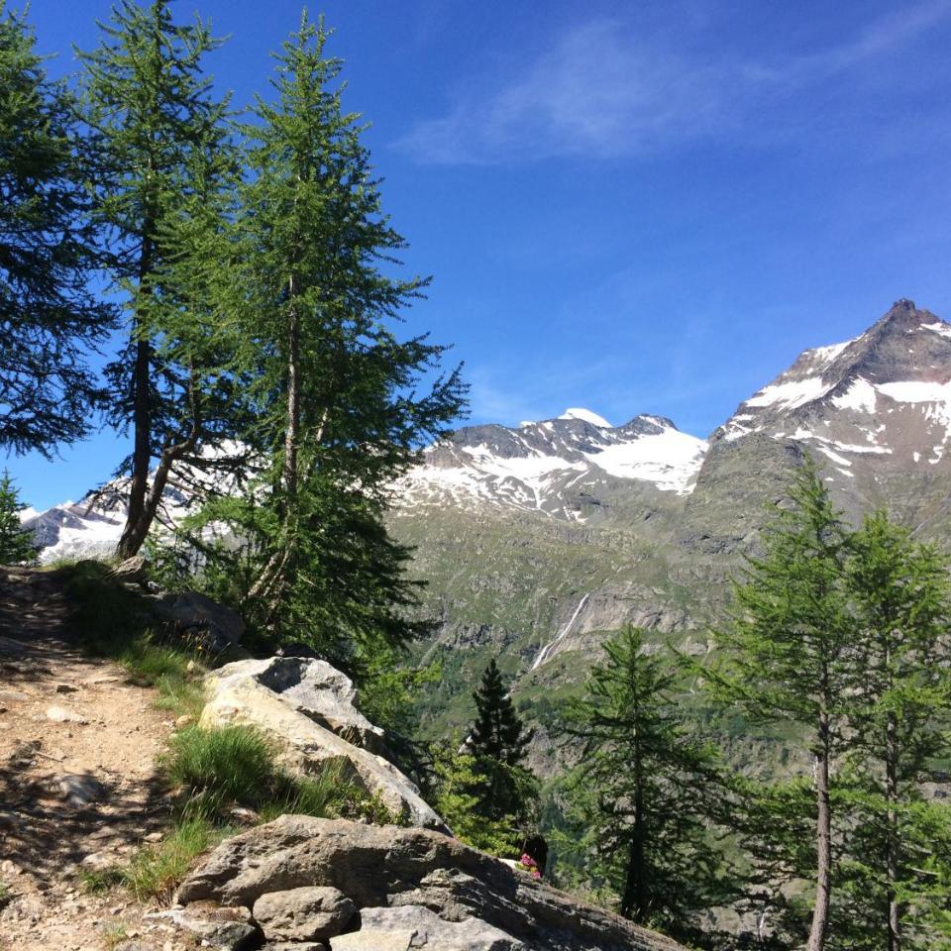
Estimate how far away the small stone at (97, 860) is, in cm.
528.1
